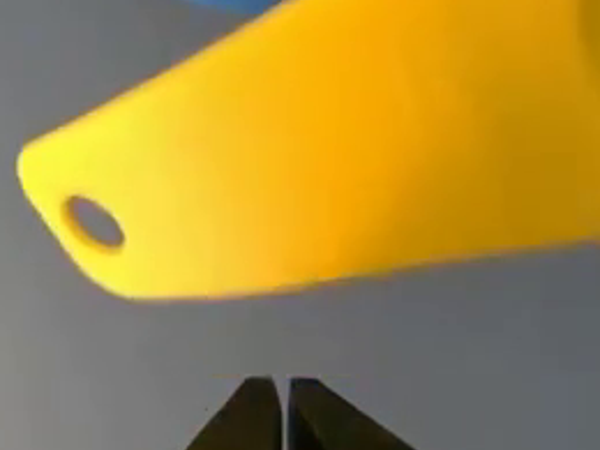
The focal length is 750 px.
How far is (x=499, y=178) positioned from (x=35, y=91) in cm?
11.5

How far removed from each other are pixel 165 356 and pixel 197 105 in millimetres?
126

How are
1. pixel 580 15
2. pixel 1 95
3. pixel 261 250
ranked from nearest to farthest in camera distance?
pixel 580 15 < pixel 261 250 < pixel 1 95

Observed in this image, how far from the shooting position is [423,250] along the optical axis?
0.09 metres

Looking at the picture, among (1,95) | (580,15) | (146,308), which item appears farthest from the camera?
(146,308)

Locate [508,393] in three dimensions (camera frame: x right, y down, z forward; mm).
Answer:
(52, 43, 194)

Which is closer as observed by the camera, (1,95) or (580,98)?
(580,98)

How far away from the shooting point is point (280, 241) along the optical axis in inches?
3.75

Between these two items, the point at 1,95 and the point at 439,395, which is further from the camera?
the point at 439,395

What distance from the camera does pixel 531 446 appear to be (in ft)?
0.66

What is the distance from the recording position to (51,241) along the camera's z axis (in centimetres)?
18.4

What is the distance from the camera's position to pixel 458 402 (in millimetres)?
197

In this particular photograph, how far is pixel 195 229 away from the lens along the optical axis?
0.324 feet

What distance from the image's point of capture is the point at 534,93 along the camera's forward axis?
0.264 ft

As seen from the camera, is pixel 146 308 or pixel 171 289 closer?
pixel 171 289

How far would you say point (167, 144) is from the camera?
93 mm

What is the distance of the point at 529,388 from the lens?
0.631 ft

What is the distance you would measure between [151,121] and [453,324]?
11.4 cm

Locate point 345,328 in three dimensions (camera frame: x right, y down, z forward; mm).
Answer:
(11, 26, 189)

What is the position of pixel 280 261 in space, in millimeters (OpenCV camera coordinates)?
(-3, 5, 97)

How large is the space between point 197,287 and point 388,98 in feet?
0.13
